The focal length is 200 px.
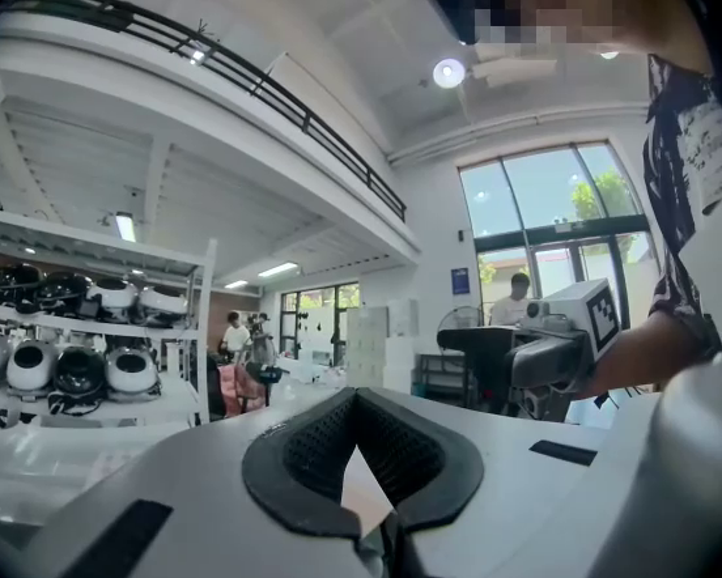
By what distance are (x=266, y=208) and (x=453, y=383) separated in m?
3.927

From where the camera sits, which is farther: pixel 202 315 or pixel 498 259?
pixel 498 259

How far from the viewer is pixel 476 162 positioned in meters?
3.678

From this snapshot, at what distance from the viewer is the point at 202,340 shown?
912mm

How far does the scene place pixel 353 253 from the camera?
4020mm

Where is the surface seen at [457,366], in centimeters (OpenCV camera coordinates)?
(163.5, 131.0, 306.4)

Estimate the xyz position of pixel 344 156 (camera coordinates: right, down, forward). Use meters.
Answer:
(-0.216, -1.881, 2.503)

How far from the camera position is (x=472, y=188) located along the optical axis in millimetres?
3691

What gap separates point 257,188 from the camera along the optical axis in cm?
190.7

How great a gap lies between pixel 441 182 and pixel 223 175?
4004 mm

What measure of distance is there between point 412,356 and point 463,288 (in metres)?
1.484

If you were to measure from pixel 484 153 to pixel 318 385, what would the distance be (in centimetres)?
662.3

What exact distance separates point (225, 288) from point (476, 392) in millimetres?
6564

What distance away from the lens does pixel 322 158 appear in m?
1.652

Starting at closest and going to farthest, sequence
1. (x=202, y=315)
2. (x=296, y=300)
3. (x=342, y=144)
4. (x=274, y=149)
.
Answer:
1. (x=202, y=315)
2. (x=274, y=149)
3. (x=342, y=144)
4. (x=296, y=300)

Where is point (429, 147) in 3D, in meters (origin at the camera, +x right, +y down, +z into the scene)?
(1.520, -3.102, 3.717)

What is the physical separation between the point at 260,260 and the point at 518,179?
538.9 centimetres

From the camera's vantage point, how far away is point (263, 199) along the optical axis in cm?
209.8

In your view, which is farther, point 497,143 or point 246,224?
point 497,143

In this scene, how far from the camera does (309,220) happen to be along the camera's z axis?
104.77 inches

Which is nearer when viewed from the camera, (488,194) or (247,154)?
(247,154)

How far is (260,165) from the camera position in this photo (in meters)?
1.269

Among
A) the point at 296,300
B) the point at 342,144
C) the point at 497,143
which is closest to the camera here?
the point at 342,144
